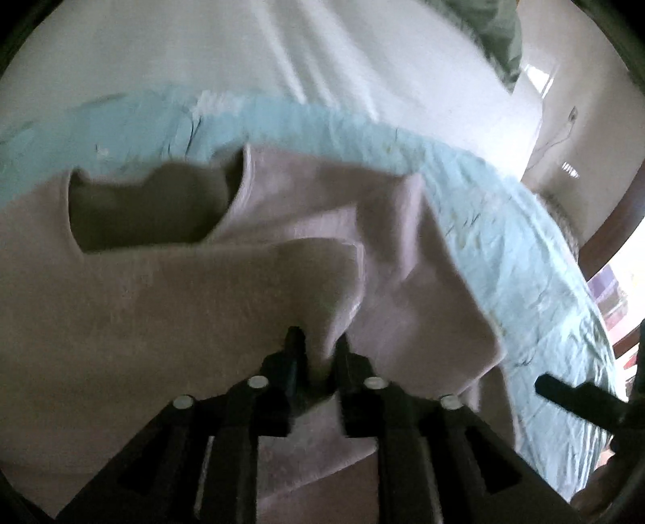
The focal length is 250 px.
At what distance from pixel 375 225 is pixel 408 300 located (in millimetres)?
66

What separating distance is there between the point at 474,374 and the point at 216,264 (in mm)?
191

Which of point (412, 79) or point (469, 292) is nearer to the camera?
point (469, 292)

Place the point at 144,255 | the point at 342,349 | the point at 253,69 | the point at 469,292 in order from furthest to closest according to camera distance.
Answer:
the point at 253,69
the point at 469,292
the point at 144,255
the point at 342,349

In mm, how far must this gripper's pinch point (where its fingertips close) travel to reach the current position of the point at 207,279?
69

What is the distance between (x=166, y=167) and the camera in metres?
0.15

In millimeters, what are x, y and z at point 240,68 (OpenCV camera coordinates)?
(-96, -249, 221)

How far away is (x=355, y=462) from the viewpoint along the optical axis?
0.11 m

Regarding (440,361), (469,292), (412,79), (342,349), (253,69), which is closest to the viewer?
(342,349)

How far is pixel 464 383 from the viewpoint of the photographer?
0.14 meters

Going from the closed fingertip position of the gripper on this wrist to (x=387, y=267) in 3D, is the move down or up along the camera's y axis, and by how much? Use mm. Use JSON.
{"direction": "up", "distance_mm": 37}

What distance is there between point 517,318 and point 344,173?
238 mm

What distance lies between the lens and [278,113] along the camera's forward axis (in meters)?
0.25

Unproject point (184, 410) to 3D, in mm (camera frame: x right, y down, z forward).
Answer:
(-41, 43, 60)

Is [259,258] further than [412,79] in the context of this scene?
No

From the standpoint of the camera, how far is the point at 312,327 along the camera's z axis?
0.369 feet

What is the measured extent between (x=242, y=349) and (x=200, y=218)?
0.09 meters

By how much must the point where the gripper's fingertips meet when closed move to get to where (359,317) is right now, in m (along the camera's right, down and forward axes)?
(0.028, -0.004, 0.033)

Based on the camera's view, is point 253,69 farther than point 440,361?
Yes

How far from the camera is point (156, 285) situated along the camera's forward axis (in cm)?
12.1

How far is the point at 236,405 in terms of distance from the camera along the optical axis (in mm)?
64

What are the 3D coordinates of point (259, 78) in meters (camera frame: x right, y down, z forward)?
(-0.073, -0.243, 0.241)

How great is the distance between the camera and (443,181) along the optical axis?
11.14 inches

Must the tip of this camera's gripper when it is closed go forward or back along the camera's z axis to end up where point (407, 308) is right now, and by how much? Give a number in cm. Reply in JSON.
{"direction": "forward", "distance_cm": 4.4}

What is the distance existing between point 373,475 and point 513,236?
13.89 inches

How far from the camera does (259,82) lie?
24.6 cm

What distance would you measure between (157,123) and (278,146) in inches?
5.27
